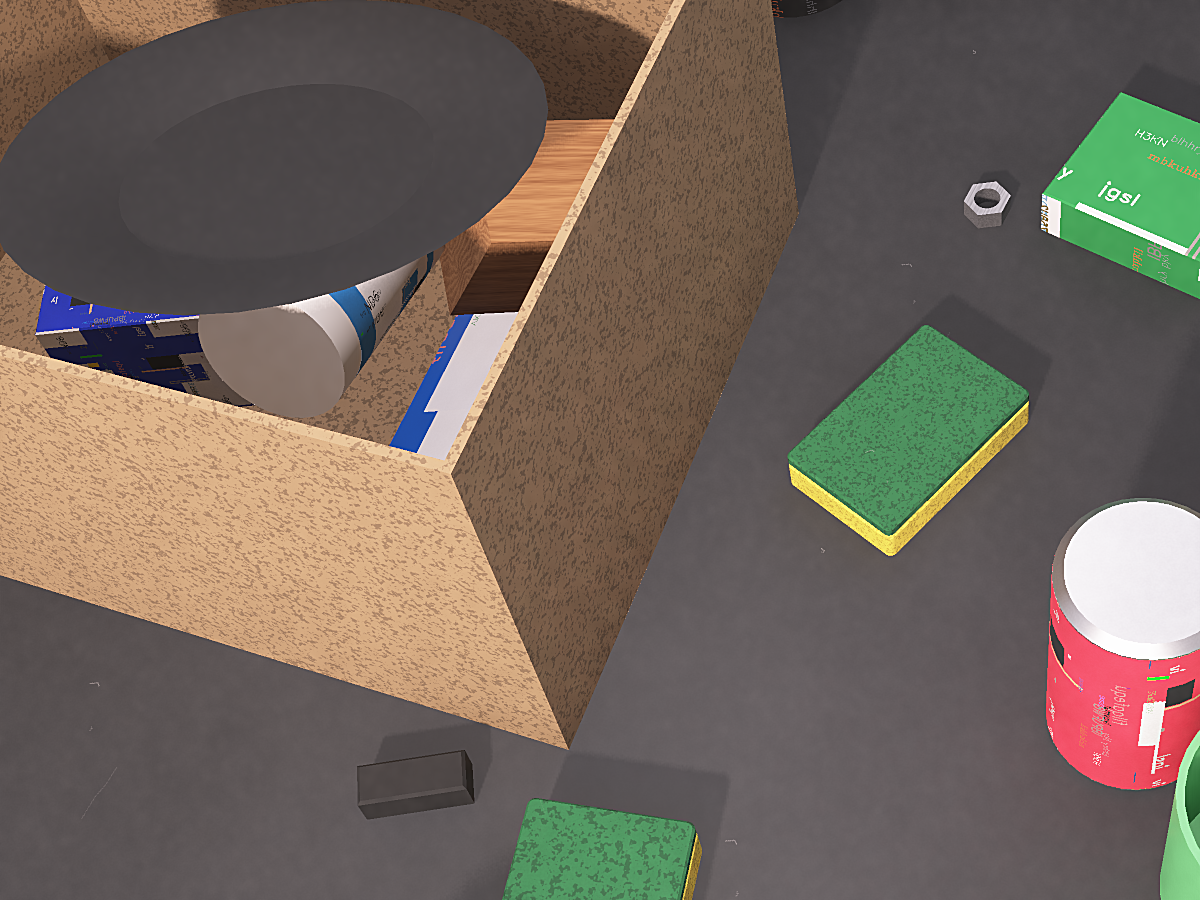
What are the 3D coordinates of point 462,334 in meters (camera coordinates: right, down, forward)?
(-0.063, -0.053, 0.924)

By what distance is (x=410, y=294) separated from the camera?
0.84 meters

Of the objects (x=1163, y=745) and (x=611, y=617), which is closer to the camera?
(x=1163, y=745)

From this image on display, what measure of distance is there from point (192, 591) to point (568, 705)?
17.1 cm

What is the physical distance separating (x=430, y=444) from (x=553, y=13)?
20.9cm

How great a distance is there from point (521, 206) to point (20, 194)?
0.20m

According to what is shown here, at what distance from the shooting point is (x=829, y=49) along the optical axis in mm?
1039

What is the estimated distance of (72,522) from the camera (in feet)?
2.77

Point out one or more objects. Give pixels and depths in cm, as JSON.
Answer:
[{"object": "block", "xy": [415, 784], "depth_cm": 83.0}, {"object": "nut", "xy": [987, 195], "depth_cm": 96.4}]

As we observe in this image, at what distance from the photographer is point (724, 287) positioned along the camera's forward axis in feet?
2.95

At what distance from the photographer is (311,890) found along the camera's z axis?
831 mm

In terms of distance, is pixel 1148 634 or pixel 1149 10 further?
pixel 1149 10

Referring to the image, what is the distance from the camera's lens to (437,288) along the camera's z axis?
3.254ft

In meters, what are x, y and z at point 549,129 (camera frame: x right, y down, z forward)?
(-0.022, -0.137, 0.858)

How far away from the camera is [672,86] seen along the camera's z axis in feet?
2.54

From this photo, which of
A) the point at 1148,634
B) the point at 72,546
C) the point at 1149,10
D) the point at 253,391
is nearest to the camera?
the point at 1148,634

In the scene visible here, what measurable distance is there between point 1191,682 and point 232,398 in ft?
1.55

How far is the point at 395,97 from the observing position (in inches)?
33.87
